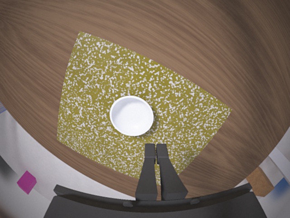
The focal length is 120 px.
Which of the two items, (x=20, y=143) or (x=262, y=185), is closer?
(x=262, y=185)

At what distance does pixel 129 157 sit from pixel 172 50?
253mm

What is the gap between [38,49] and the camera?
196 millimetres

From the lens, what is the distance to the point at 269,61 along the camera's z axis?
174 millimetres

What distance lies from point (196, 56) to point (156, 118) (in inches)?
5.55

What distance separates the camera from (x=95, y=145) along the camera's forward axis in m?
0.282

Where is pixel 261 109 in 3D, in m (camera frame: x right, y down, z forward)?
(0.299, 0.001, 0.220)

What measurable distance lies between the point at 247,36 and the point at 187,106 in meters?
0.207

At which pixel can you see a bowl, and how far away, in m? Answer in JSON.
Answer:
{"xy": [131, 115], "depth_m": 0.241}

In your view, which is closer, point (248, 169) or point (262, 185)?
point (248, 169)

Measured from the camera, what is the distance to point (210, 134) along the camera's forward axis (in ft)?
0.826

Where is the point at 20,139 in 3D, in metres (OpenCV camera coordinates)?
(-2.122, 0.528, 1.294)

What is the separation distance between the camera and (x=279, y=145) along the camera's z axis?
1042mm

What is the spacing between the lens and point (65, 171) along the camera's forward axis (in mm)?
1380

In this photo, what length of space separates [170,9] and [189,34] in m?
0.057

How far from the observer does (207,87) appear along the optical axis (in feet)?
0.703

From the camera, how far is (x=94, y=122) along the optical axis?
0.843ft
